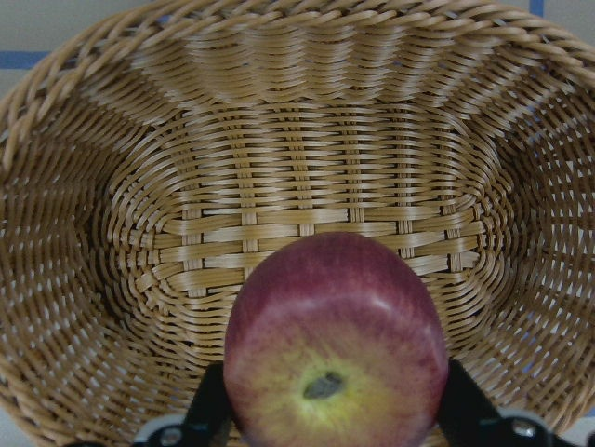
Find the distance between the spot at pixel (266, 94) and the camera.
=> 9.5 inches.
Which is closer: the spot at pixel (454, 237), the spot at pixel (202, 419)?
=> The spot at pixel (202, 419).
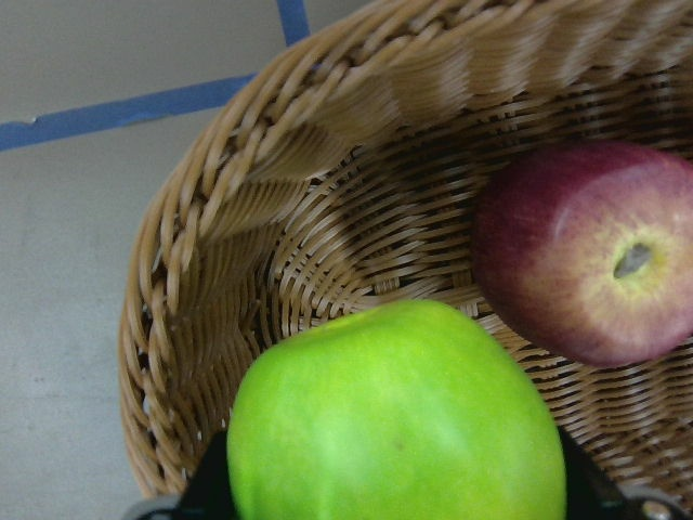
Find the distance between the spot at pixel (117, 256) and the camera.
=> 8.1 inches.
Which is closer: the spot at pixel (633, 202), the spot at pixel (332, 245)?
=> The spot at pixel (633, 202).
